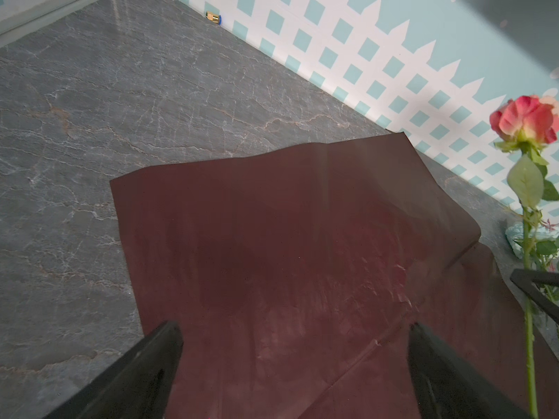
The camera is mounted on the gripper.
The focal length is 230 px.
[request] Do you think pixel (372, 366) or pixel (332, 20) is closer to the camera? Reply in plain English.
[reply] Pixel (372, 366) is closest.
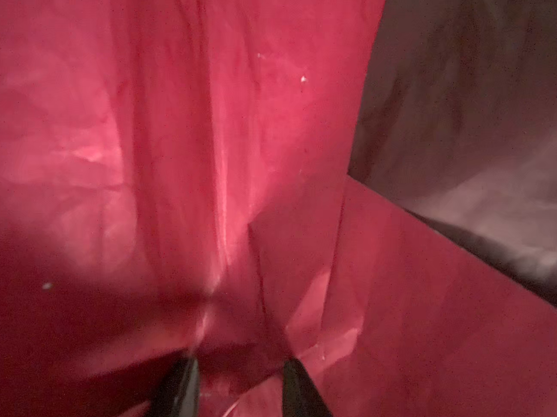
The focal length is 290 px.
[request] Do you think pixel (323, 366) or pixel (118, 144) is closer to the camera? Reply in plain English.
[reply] Pixel (118, 144) is closest.
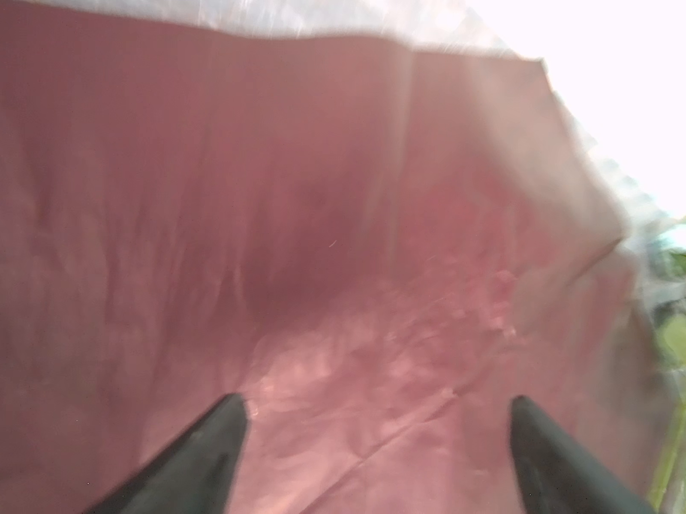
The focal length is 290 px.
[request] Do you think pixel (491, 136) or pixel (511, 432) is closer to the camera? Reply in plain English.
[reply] Pixel (511, 432) is closest.
